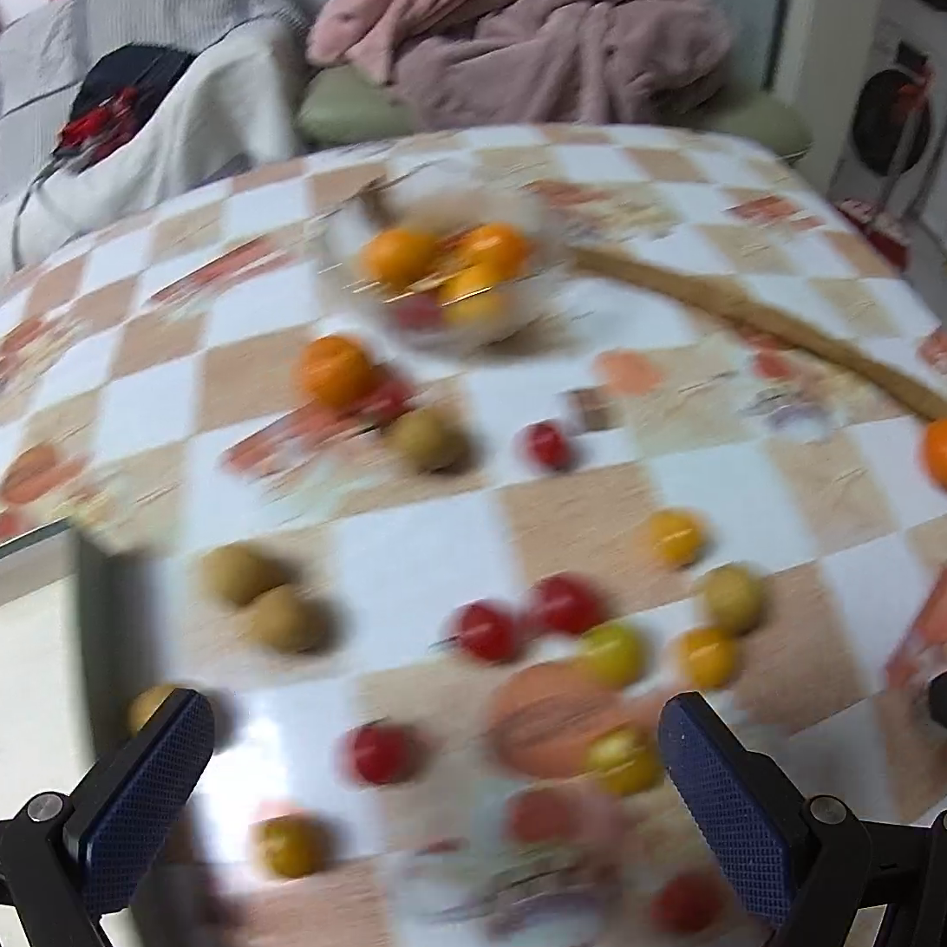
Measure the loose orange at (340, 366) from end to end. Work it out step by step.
Real size ≈ 3.3 cm
Edge pixels: (306, 399), (363, 346)
Apparent size = √((363 − 306)² + (399 − 346)²) = 78 px
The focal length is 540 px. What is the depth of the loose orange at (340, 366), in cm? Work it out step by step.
Depth = focal length × real size / apparent size = 540 × 3.3 / 78 = 22.8 cm
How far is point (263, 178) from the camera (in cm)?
34.7
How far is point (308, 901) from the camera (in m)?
0.147
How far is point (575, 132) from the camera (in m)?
0.357
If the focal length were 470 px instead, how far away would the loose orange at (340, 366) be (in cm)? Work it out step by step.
Depth = focal length × real size / apparent size = 470 × 3.3 / 78 = 19.9 cm
